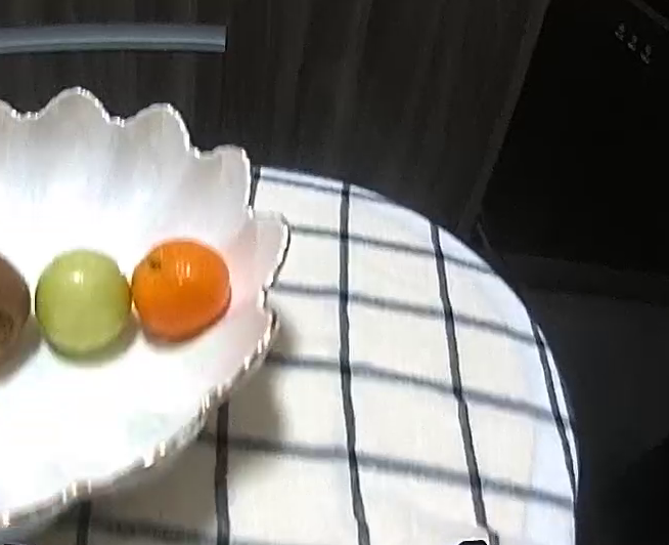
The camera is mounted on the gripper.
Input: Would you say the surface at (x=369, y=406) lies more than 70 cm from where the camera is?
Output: no
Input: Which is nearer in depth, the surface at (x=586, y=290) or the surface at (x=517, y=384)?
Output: the surface at (x=517, y=384)
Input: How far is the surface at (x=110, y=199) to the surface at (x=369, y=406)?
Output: 19.5 cm
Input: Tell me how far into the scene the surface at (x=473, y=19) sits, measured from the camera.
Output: 81.0 cm
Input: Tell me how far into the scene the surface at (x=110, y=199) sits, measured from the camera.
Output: 36.2 cm
